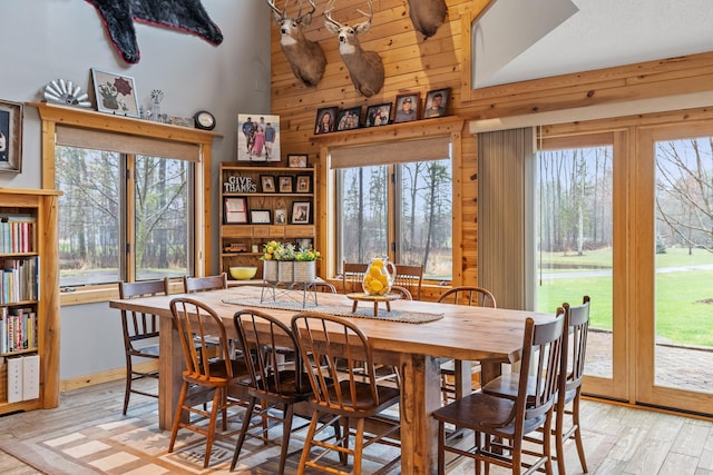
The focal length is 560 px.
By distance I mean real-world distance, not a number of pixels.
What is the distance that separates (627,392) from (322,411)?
2628mm

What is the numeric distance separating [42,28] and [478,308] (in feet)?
12.9

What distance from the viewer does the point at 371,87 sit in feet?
17.4

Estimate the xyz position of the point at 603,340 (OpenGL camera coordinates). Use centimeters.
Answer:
(187, -78, -425)

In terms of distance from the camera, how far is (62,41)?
451 cm

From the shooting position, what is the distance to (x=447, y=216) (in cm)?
507

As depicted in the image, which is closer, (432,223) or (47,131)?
(47,131)

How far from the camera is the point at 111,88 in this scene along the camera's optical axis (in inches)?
188

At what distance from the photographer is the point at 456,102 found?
16.0ft

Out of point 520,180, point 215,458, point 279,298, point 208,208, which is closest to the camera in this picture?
point 215,458

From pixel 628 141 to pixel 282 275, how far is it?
267 cm

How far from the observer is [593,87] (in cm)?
415

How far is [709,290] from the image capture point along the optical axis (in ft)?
12.6

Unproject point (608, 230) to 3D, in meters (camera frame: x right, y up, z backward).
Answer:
(1.89, 0.05, -4.21)

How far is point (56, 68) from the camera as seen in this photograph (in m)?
4.46

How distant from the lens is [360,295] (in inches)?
123

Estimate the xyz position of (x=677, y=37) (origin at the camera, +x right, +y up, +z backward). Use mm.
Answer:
(1930, 1204, -3373)

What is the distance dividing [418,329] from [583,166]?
2395mm

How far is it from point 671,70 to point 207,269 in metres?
4.29

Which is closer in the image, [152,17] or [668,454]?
[668,454]

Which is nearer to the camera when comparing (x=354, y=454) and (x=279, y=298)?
(x=354, y=454)

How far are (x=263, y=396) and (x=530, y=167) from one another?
9.10 feet

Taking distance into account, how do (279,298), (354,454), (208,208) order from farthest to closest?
1. (208,208)
2. (279,298)
3. (354,454)
